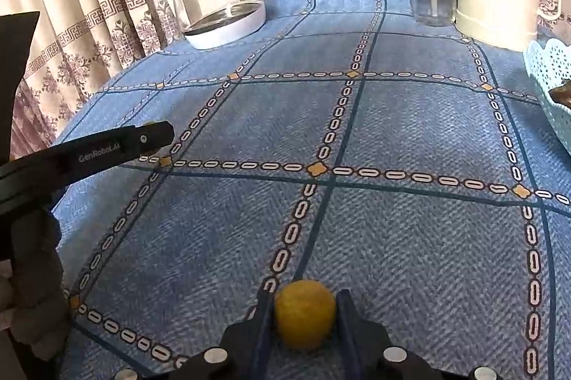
The real-world width of the yellow round fruit is close to 23 millimetres.
